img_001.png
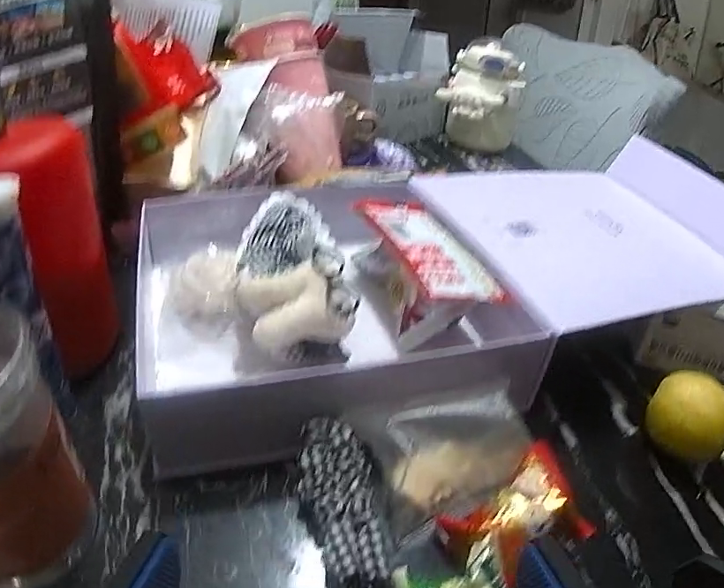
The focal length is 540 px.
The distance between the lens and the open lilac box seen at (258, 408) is 24.9cm.
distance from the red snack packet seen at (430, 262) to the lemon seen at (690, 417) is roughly 18.5cm
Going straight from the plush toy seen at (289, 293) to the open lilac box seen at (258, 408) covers 7.7cm.
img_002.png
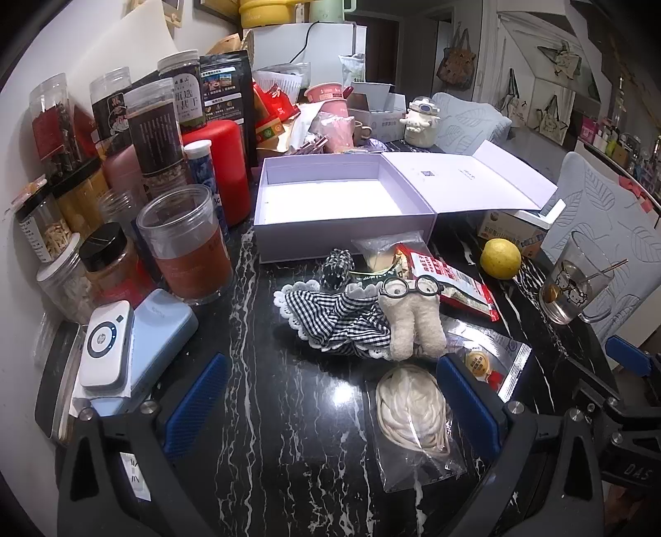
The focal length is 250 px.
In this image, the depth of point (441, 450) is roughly 14.6cm.
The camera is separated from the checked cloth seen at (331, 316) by 21.0cm.
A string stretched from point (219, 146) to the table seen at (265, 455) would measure 33.9cm.
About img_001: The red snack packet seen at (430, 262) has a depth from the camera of 33.4cm.
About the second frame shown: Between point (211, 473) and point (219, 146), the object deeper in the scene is point (219, 146).
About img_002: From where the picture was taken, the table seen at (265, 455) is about 16.2cm away.
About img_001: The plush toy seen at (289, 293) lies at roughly 30.3cm from the camera.
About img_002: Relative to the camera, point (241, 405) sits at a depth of 19.0cm.
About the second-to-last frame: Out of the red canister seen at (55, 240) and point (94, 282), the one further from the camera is point (94, 282).
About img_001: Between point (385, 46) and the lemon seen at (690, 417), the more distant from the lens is point (385, 46).
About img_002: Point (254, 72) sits 47.0cm from the camera.
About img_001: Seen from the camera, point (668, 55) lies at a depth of 179.5cm.
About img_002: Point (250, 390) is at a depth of 20.1cm.
